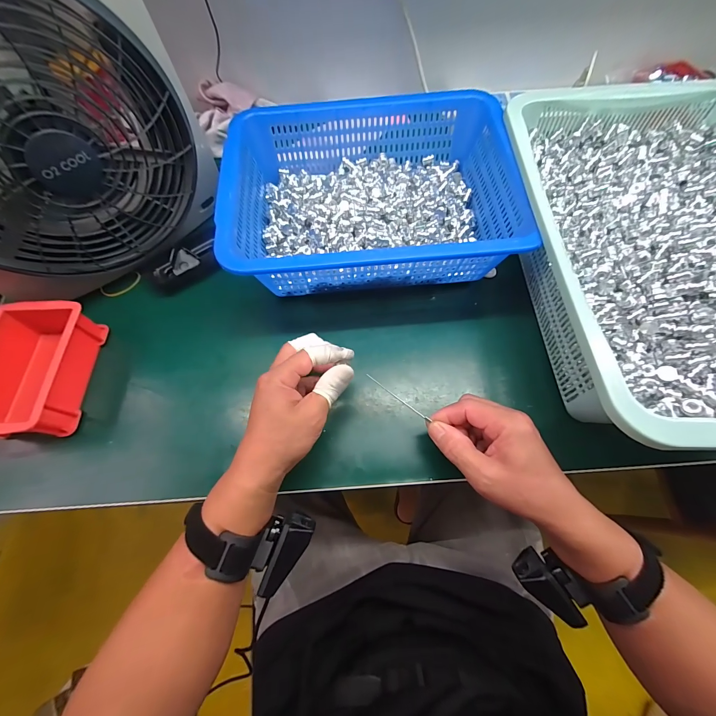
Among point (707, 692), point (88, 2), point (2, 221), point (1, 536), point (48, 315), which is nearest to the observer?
point (707, 692)

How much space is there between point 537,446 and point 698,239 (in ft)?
0.977

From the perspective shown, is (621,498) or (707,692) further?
(621,498)

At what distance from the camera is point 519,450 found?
252 mm

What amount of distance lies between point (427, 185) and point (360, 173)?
9.9 cm

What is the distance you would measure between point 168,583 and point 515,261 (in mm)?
507

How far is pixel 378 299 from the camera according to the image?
0.418m

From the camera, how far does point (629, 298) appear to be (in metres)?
0.310

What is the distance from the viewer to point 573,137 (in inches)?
16.20

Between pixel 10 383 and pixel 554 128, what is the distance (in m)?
0.741

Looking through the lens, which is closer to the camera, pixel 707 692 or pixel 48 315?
pixel 707 692

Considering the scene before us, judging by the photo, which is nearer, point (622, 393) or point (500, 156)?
point (622, 393)

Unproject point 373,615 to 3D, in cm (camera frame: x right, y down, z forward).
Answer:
(2.1, 33.5, 40.9)

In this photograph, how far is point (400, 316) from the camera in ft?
1.353

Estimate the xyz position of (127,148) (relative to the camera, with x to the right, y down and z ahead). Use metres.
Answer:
(-0.248, -0.226, 0.338)

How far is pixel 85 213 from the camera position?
367 millimetres

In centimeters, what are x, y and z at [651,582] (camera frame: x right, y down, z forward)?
(22.6, 17.3, 24.1)

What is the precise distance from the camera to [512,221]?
36.4 cm

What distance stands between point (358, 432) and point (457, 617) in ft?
0.912

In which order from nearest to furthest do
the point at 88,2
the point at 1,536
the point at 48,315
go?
the point at 88,2
the point at 48,315
the point at 1,536

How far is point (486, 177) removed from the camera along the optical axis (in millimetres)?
415

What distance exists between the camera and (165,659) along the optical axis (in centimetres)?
22.7

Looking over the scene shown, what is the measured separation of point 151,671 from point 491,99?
66.0 centimetres
